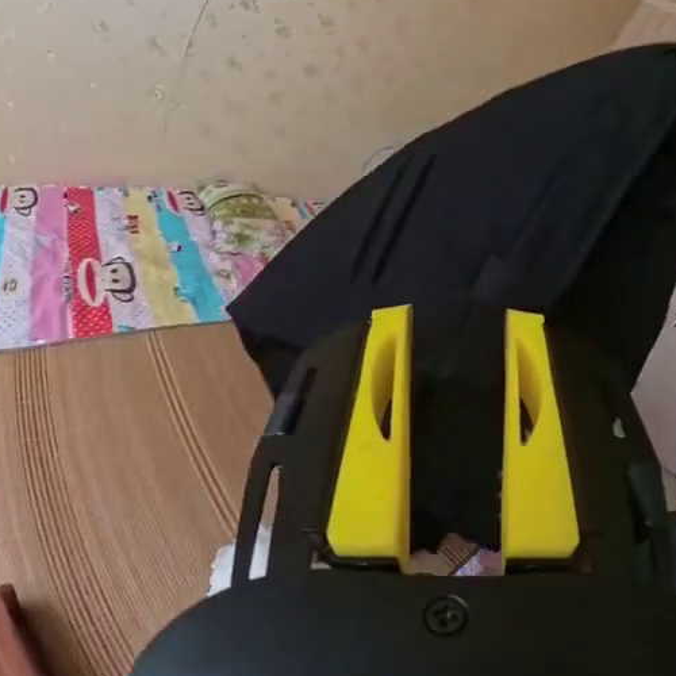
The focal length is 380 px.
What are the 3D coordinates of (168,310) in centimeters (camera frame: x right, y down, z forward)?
(-42.2, -6.2, 92.0)

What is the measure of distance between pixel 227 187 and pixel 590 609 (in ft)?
5.016

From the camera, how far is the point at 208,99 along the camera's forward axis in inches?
46.20

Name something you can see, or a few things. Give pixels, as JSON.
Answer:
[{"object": "woven mat", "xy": [54, 469]}, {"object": "striped cartoon sheet", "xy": [65, 265]}, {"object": "pants", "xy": [538, 196]}]

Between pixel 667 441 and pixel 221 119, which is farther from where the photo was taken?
pixel 667 441

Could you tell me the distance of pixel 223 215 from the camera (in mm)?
1277

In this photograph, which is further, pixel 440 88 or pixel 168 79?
pixel 440 88

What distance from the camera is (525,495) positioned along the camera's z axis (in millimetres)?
63

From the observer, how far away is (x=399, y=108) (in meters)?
1.527

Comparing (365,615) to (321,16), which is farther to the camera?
(321,16)

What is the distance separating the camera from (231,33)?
1032mm

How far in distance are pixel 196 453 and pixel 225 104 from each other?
115.2 cm

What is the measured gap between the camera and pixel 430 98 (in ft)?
5.061

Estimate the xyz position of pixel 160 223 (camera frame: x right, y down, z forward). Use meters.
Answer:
(-0.587, -0.344, 1.161)

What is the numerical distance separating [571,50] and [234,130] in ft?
6.577

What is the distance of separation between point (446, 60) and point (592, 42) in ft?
4.059

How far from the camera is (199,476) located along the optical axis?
0.653m

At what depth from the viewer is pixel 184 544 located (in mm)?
557
